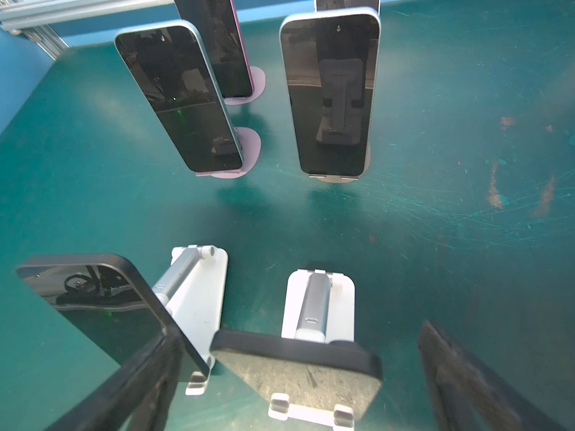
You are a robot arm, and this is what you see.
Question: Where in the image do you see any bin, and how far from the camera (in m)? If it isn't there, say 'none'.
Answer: none

Question: Where in the image can you see a black-cased phone? If it isn't there, say 'none'.
Answer: (298, 372)

